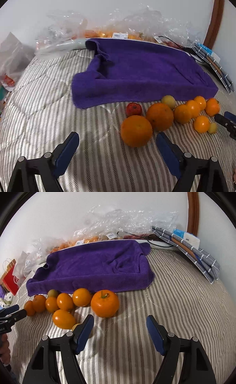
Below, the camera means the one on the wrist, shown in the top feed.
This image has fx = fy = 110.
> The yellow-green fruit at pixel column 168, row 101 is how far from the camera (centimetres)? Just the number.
15.9
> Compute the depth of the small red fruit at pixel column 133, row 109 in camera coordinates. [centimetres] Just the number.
14.5
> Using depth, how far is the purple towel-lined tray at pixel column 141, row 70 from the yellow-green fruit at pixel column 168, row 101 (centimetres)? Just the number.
10.5
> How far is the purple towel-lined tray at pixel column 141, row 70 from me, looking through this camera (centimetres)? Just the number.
23.5
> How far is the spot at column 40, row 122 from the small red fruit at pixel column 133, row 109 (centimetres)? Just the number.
14.8
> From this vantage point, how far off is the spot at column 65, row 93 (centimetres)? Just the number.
17.6
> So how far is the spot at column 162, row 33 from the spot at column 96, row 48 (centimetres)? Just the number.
33.8
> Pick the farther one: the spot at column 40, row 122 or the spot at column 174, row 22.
spot at column 174, row 22
